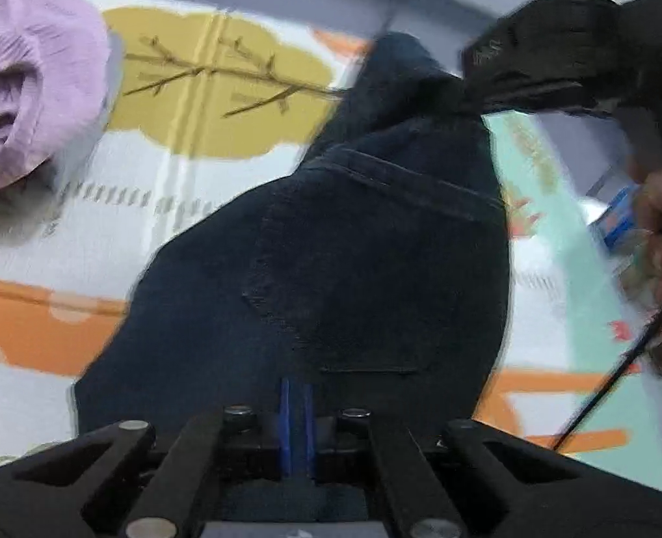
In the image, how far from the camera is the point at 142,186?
1.326 ft

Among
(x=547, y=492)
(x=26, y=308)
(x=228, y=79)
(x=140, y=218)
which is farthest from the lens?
(x=228, y=79)

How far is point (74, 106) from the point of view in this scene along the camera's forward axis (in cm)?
31.7

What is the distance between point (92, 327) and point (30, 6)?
0.329m

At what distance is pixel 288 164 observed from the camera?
0.488m

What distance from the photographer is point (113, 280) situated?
340 millimetres

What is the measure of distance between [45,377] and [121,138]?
255 millimetres

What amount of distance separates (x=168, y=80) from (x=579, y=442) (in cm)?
59.2

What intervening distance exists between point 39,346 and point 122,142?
22.5 centimetres

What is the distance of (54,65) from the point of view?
12.53 inches

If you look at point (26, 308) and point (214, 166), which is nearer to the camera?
point (26, 308)

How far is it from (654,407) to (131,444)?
607 millimetres

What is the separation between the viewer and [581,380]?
463 mm

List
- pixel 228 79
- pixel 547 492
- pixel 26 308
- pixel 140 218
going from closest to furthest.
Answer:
pixel 547 492
pixel 26 308
pixel 140 218
pixel 228 79

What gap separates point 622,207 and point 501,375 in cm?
39.2

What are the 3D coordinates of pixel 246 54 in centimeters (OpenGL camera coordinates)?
(-11.0, 28.7, -59.6)

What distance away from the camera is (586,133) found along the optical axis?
1.546 m

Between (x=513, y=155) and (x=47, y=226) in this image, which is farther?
(x=513, y=155)

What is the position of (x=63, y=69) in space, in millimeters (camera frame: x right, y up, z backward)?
(-214, 160, -322)

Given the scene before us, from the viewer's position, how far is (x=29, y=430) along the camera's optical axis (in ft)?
0.826

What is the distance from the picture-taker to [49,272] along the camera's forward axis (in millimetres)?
323

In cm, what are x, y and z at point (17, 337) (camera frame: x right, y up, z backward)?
(-21.6, -5.0, -28.3)
